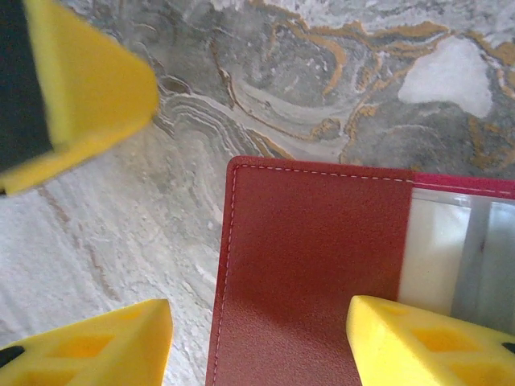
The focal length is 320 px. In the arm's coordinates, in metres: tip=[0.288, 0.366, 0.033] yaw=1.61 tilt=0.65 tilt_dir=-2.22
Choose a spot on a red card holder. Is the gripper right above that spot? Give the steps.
Red card holder: at (315, 274)
Going straight down, the gripper lands at: (281, 297)
Offset right in the picture: about 0.011 m
Offset up in the picture: about 0.010 m
Picture right, in the arm's axes = (cos(yaw), sin(yaw)) = (cos(1.61), sin(1.61)) = (-0.039, 0.999)
Picture up, in the arm's axes = (-sin(yaw), cos(yaw)) = (-0.999, -0.039)
Move = offset right * picture right + offset up * picture up = 0.011 * (-0.039, 0.999) + 0.010 * (-0.999, -0.039) = (-0.010, 0.011) m
Goal = tip + move = (0.288, 0.366) + (-0.010, 0.011) = (0.278, 0.377) m
Length of the move = sqrt((-0.010)^2 + 0.011^2) = 0.015 m
Lined up (within 0.02 m)? 0.015 < 0.02, so yes
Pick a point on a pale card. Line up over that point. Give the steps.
Pale card: at (430, 257)
Going straight down, the gripper lands at: (281, 297)
Offset right in the picture: about 0.044 m
Offset up in the picture: about 0.018 m
Picture right, in the arm's axes = (cos(yaw), sin(yaw)) = (cos(1.61), sin(1.61)) = (-0.039, 0.999)
Picture up, in the arm's axes = (-sin(yaw), cos(yaw)) = (-0.999, -0.039)
Move = offset right * picture right + offset up * picture up = 0.044 * (-0.039, 0.999) + 0.018 * (-0.999, -0.039) = (-0.020, 0.043) m
Goal = tip + move = (0.288, 0.366) + (-0.020, 0.043) = (0.268, 0.409) m
Length of the move = sqrt((-0.020)^2 + 0.043^2) = 0.047 m
Already lined up (within 0.02 m)? 0.047 >= 0.02, so no
